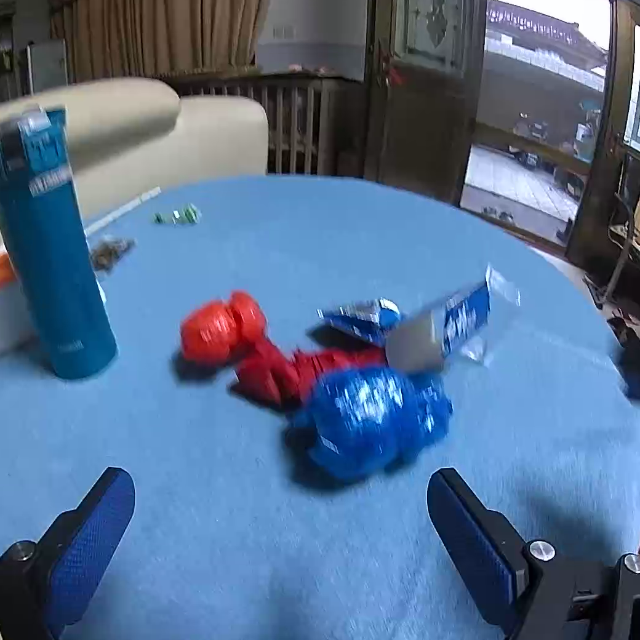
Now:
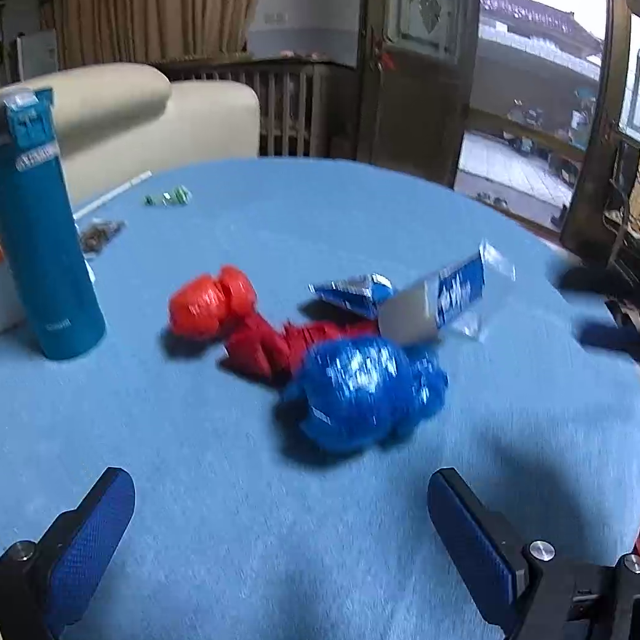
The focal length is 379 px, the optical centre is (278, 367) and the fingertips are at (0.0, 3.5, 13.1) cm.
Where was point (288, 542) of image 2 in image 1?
[295, 564]
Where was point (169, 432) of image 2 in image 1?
[179, 454]
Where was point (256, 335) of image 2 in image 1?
[267, 362]
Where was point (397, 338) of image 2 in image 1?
[403, 366]
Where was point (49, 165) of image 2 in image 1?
[62, 190]
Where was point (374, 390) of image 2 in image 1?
[380, 421]
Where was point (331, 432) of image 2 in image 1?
[339, 461]
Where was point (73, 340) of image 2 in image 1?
[85, 360]
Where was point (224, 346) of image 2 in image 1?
[234, 371]
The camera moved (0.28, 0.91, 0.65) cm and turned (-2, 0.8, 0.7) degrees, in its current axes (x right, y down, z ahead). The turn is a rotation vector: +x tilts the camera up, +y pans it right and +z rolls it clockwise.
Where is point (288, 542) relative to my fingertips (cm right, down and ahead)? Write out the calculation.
Same point in image 1: (295, 564)
Lens distortion: too large to triangulate
Depth by eye ≈ 19.2 cm
Right of the camera ≈ 0.6 cm
Down from the camera ≈ 9.6 cm
From the fingertips = (right, down, depth) - fingertips = (0.6, 9.6, 19.2) - (0.0, 3.5, 13.1) = (0.6, 6.1, 6.1) cm
Between the fingers? no
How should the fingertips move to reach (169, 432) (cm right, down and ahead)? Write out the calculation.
Same point in image 1: (179, 454)
Lens distortion: too large to triangulate
Depth by eye ≈ 24.2 cm
Right of the camera ≈ -7.2 cm
Down from the camera ≈ 4.3 cm
From the fingertips = (right, down, depth) - fingertips = (-7.2, 4.3, 24.2) - (0.0, 3.5, 13.1) = (-7.2, 0.8, 11.1) cm
Between the fingers? no
